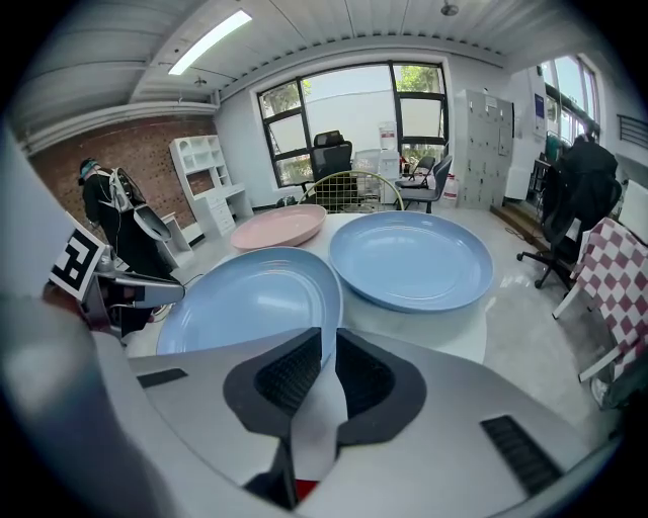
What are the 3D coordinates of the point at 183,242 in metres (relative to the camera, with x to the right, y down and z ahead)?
(-2.217, -0.169, 1.887)

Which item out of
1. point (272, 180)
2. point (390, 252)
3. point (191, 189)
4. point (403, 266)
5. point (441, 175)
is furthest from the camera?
point (272, 180)

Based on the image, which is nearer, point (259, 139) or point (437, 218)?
point (437, 218)

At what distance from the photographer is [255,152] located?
2.645 meters

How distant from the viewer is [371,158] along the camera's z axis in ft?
5.981

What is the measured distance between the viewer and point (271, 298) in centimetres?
16.5

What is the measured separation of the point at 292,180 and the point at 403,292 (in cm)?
353.2

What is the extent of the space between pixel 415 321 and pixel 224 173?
12.464 feet

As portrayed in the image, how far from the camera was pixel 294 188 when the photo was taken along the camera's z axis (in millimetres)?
2947

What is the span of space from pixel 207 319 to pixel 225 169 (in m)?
3.660

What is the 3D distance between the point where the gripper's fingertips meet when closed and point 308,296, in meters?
0.055

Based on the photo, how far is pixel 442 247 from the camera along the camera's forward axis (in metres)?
0.227

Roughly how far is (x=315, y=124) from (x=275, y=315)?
334.7cm

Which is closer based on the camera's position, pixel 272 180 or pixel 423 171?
pixel 423 171

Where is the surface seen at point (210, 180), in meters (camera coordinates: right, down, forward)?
(-2.383, -1.493, 2.544)

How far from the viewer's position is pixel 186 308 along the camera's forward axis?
147 mm

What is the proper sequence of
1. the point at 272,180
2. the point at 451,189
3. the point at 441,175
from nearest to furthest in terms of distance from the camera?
the point at 441,175
the point at 451,189
the point at 272,180

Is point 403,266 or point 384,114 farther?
point 384,114

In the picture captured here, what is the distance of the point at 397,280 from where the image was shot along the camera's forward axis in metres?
0.197

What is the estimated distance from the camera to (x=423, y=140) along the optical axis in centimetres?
208.5

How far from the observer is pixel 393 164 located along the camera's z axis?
199.1cm

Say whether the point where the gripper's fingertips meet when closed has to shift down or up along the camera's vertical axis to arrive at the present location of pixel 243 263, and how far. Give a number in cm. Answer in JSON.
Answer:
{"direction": "up", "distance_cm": 3.8}

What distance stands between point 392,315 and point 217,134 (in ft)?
14.348

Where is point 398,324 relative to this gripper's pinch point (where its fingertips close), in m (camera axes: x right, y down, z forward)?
(0.084, 0.022, 0.039)

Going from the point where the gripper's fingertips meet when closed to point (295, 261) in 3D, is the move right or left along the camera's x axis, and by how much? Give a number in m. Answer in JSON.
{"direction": "left", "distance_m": 0.032}

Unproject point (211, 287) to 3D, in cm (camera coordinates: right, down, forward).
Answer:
(-15.0, 4.5, 17.1)

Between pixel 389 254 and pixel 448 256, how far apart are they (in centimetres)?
9.7
